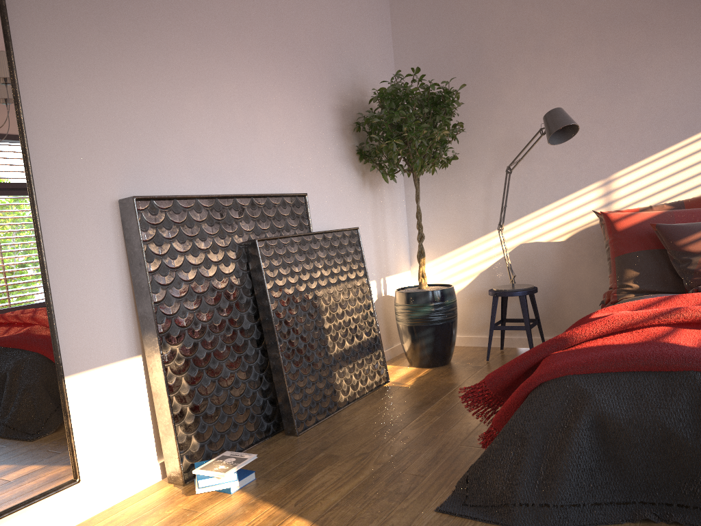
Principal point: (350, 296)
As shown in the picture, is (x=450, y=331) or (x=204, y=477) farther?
(x=450, y=331)

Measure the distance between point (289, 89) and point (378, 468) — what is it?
223cm

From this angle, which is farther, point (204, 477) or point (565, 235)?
point (565, 235)

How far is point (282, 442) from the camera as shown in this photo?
3024 millimetres

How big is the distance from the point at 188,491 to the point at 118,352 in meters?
0.65

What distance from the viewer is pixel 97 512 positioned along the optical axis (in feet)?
7.91

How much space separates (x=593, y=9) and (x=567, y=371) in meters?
2.88

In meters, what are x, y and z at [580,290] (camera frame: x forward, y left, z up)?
(4.27, -1.62, 0.04)

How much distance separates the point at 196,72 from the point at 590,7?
2.67 metres

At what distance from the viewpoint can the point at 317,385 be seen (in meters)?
3.30

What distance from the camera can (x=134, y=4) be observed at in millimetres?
2621

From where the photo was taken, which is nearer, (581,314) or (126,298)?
(126,298)

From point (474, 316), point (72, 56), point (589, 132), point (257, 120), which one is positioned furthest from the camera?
point (474, 316)

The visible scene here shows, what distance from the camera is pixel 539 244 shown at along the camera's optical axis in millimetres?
4372

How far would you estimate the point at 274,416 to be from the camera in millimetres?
3158

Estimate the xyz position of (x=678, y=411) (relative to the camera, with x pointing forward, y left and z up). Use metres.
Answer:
(1.93, -1.04, -0.37)

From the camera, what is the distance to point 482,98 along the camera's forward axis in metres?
4.42

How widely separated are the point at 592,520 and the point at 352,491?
89 centimetres

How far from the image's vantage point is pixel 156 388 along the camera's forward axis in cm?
259

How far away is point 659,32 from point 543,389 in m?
2.80

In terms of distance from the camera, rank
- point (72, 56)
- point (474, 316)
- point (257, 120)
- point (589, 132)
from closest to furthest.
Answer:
point (72, 56) → point (257, 120) → point (589, 132) → point (474, 316)

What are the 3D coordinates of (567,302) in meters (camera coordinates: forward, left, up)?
(4.33, -1.55, -0.04)

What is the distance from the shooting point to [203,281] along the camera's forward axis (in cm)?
280
